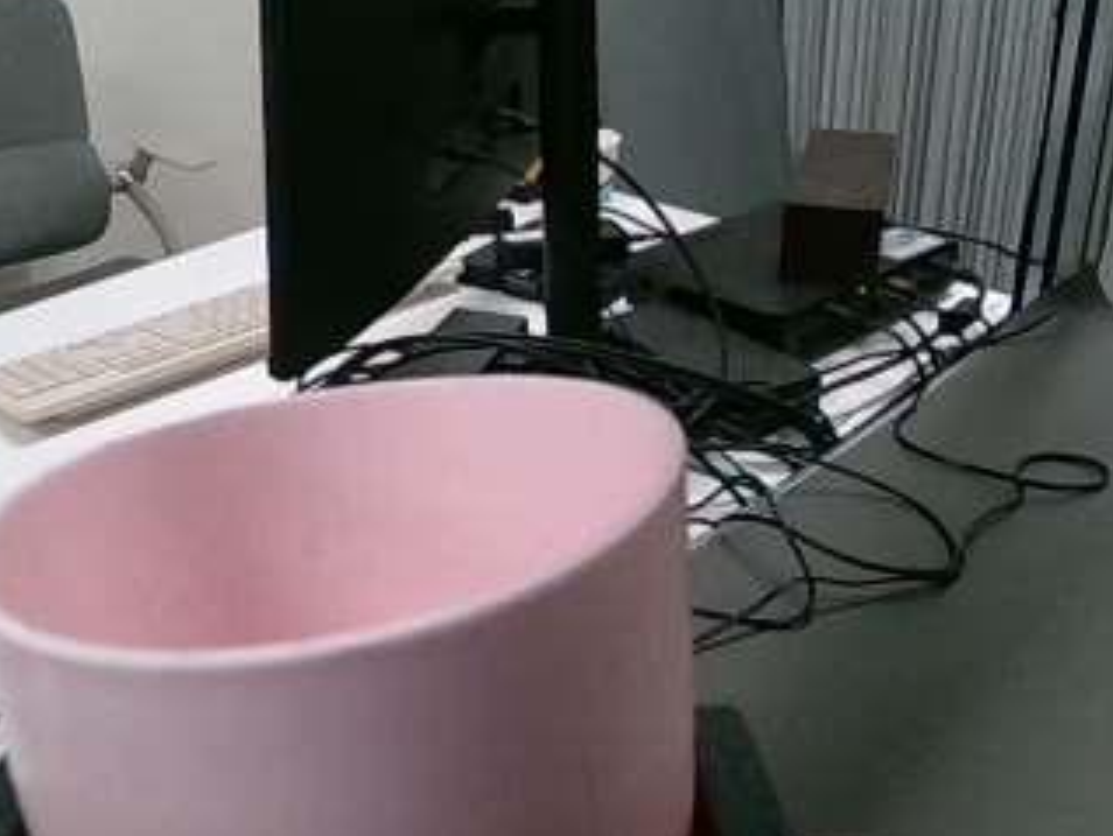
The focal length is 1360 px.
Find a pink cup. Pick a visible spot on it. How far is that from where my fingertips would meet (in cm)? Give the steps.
Where the fingertips would meet: pixel (395, 824), depth ≈ 16.4 cm
Pink cup: pixel (341, 655), depth ≈ 9.5 cm
Ahead = object depth - fingertip depth = 9.5 - 16.4 = -6.9 cm
Right of the fingertips ≈ 0.1 cm
Down from the fingertips ≈ -3.8 cm
Distance = √(ahead² + right² + down²) = √((-6.9)² + 0.1² + (-3.8)²) = 7.9 cm
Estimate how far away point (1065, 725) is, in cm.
70.7
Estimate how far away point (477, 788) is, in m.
0.100
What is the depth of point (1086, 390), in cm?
105.2
